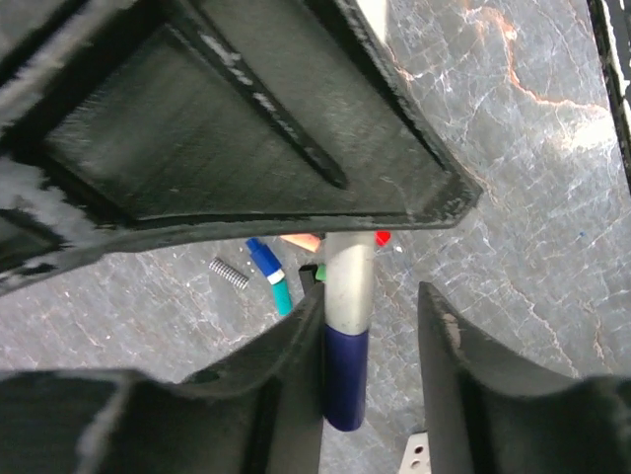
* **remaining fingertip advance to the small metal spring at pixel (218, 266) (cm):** 13
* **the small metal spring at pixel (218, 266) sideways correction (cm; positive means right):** -14
